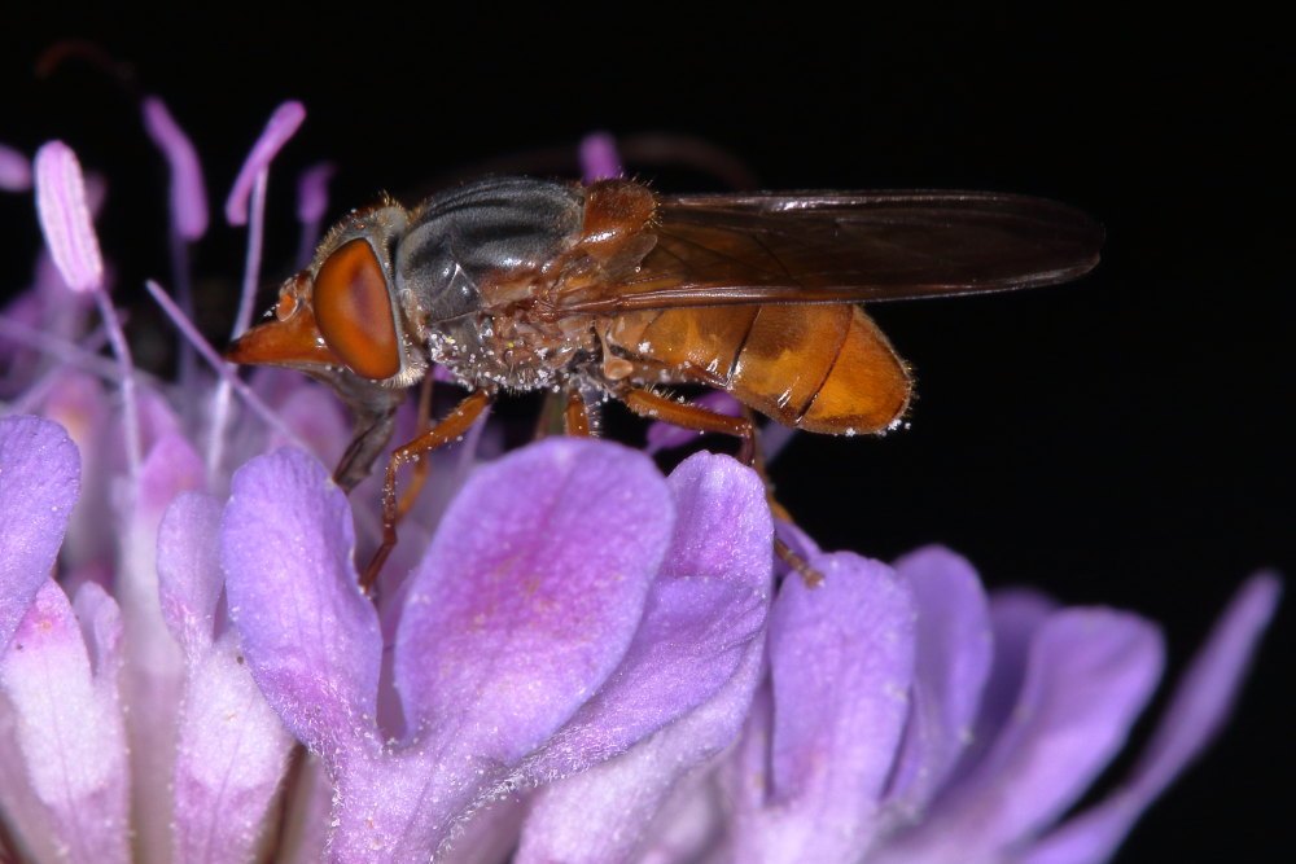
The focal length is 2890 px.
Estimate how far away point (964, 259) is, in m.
0.042
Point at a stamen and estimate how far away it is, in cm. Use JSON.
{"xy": [84, 263], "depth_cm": 4.3}
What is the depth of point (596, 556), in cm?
3.6
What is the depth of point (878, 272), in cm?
4.2
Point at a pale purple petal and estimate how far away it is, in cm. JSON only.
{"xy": [682, 617], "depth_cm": 3.7}
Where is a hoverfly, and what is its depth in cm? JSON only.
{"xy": [642, 301], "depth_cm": 4.1}
